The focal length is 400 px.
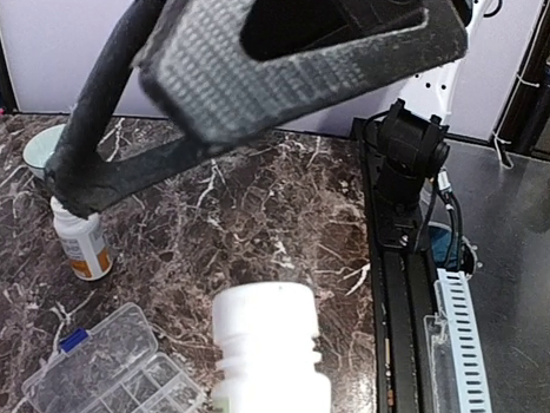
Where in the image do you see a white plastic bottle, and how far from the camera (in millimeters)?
[267, 395], 77 millimeters

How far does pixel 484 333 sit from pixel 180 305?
1.136ft

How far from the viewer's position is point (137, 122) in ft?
2.169

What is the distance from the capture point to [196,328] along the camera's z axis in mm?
395

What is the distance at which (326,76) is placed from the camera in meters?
0.066

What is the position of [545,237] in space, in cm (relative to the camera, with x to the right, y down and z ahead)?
(42.6, 4.3, 53.6)

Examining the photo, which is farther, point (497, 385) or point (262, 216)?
point (262, 216)

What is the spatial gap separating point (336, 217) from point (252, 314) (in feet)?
1.479

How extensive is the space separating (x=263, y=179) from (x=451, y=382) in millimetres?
362

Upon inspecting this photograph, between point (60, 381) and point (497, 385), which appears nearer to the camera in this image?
point (60, 381)

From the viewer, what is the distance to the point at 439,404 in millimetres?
346

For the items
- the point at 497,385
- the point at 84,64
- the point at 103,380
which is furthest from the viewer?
the point at 84,64

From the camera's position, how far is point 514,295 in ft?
1.482

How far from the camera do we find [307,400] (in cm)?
7.8

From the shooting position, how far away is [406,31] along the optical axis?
7.7 centimetres

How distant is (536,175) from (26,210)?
862 mm

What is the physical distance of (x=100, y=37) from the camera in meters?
0.656

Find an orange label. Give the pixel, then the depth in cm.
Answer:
[90, 264], 40.3 cm

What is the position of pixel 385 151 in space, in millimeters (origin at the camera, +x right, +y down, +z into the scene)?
(134, -67, 475)
